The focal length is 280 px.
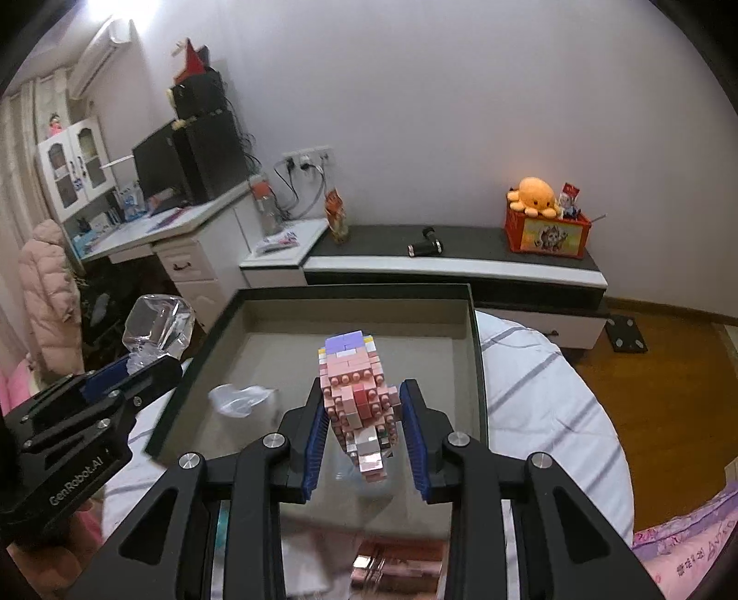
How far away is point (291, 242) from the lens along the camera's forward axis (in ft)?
3.628

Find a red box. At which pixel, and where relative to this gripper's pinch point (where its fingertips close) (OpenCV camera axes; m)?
(547, 236), offset (0.676, -0.333, 0.731)

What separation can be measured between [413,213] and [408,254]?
0.921 ft

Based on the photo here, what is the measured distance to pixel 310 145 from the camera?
105.6cm

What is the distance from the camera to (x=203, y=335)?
1.484 metres

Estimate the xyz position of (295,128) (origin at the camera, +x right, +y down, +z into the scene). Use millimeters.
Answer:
(-292, -812, 1008)

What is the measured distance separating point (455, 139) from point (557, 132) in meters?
0.439

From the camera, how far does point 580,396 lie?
0.211m

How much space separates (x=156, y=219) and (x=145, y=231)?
144 mm

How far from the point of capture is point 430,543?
0.401ft

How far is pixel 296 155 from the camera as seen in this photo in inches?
43.17

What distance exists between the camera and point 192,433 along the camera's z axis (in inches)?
9.29

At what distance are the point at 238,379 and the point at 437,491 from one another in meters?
0.283

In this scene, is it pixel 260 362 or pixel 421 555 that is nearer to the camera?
pixel 421 555

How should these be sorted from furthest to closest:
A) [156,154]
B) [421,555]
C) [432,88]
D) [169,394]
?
1. [156,154]
2. [432,88]
3. [169,394]
4. [421,555]

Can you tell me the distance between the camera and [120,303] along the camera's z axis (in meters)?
1.253

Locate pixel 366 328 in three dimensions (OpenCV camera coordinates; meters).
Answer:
(0.003, 0.013, 0.321)

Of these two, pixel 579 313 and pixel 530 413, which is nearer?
pixel 530 413

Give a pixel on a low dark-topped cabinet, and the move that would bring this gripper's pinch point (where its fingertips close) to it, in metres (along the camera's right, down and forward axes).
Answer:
(461, 259), offset (0.346, -0.239, 0.820)

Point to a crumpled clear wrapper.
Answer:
[240,399]

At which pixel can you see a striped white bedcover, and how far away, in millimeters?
(544,397), 220 millimeters

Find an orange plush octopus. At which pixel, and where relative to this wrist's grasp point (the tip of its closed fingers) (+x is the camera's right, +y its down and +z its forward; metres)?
(535, 194), offset (0.596, -0.459, 0.661)
